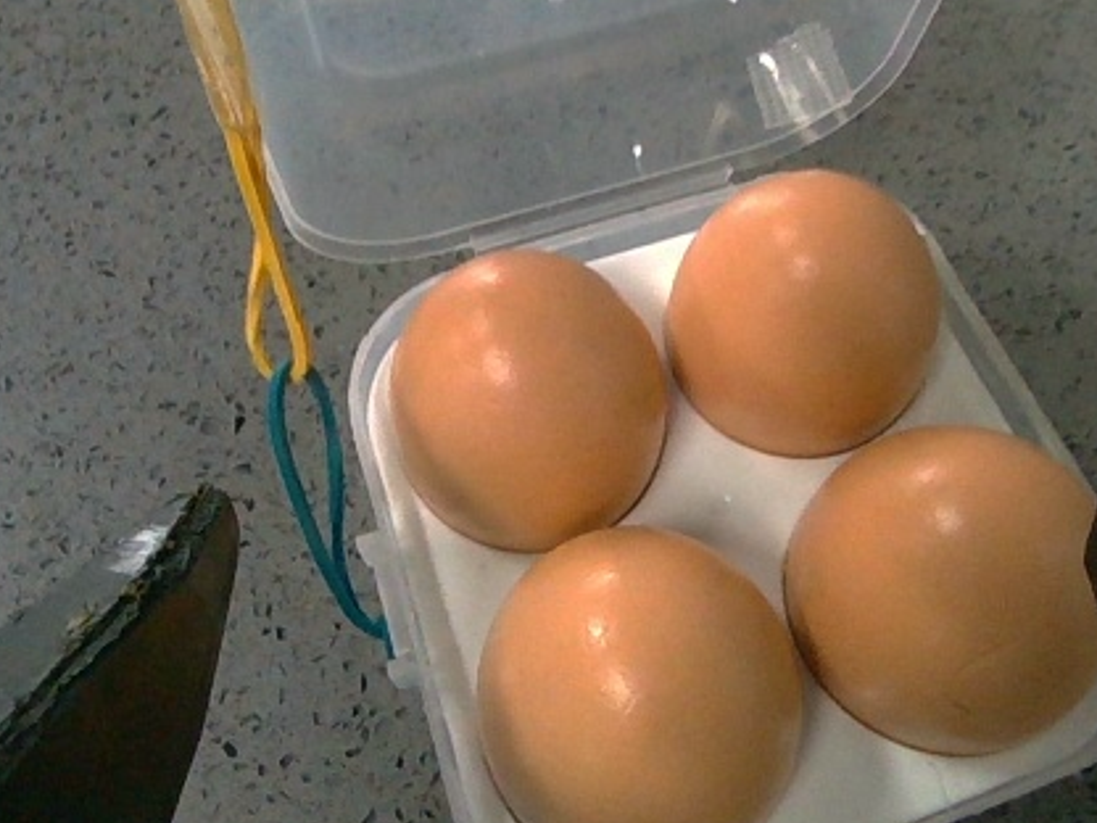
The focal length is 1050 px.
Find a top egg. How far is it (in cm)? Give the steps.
Location: (531, 386)
Opposite edges: (528, 251), (528, 549)
Size in pixels = 549 - 251 = 298 px
Physical size ~ 4.2 cm
Distance from the camera = focal length * physical size / size in pixels = 1050 * 4.2 / 298 = 14.8 cm
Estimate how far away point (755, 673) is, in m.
0.12
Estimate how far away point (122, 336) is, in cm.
21.5
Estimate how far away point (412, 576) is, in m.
0.15
